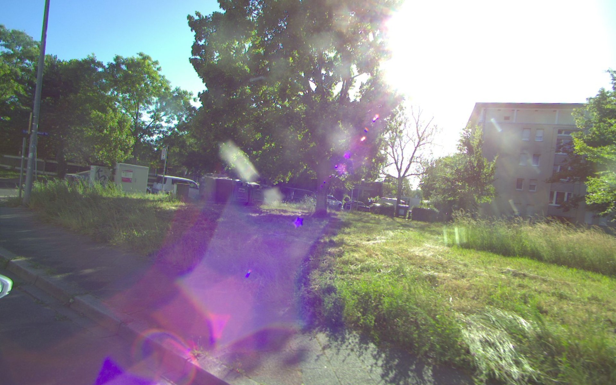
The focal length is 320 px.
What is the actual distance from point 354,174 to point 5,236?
54.4ft

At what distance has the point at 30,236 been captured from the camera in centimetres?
641

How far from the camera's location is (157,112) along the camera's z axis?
96.3 ft

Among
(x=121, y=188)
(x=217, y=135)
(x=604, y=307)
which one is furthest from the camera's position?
(x=121, y=188)

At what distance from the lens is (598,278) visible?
7.48 meters

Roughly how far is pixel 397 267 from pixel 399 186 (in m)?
33.6

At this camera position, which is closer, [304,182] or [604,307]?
[604,307]

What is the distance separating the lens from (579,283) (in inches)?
250

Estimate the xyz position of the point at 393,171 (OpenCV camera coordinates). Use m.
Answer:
(10.77, -3.65, 40.50)

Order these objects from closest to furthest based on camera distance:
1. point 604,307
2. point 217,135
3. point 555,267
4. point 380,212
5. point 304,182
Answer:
point 604,307 < point 555,267 < point 217,135 < point 380,212 < point 304,182

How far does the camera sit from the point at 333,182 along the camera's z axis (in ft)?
158

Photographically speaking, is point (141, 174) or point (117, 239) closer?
point (117, 239)

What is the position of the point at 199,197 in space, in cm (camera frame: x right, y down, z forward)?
(-659, -22, 1902)

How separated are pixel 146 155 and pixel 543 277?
3281 centimetres

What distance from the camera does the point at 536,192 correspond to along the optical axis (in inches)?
1353

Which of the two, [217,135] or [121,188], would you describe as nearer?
[217,135]

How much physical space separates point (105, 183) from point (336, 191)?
3936 centimetres

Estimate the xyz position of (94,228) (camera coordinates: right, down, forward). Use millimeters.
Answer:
(-4811, 584, 7093)

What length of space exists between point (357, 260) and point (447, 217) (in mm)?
32564

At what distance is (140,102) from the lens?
1073 inches

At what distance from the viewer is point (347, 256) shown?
20.3 feet

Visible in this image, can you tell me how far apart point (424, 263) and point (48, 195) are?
11.6 m

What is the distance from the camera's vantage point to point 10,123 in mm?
21259
